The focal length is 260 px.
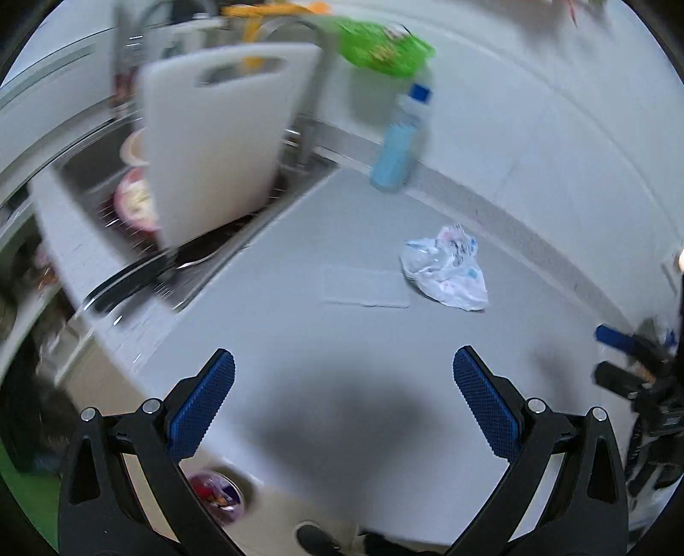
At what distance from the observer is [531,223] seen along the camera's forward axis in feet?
1.398

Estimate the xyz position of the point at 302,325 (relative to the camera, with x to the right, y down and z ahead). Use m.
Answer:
(-0.041, 0.052, 0.275)

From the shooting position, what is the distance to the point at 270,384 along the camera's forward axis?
0.753 ft

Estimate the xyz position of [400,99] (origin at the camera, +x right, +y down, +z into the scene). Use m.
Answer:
(0.095, -0.283, 0.342)

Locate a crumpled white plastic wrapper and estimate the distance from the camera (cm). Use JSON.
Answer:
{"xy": [447, 269], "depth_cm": 32.6}

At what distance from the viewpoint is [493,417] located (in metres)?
0.068

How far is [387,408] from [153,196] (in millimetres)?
315

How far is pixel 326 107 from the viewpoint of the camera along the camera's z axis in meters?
0.468

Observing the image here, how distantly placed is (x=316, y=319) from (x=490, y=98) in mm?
453

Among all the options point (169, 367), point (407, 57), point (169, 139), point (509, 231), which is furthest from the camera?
point (509, 231)

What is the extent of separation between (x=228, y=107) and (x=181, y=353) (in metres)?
0.253

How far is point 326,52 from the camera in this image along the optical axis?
0.377 m

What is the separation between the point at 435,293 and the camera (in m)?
0.327

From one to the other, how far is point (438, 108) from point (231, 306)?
1.501ft

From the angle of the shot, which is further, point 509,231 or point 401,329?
point 509,231

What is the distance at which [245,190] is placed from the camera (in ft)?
1.132

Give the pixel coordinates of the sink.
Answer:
(95, 177)

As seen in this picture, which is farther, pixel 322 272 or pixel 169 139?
pixel 322 272

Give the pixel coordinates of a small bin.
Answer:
(215, 494)

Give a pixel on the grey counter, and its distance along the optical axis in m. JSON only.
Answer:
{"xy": [299, 342], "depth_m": 0.263}

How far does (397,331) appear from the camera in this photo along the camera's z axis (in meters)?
0.297
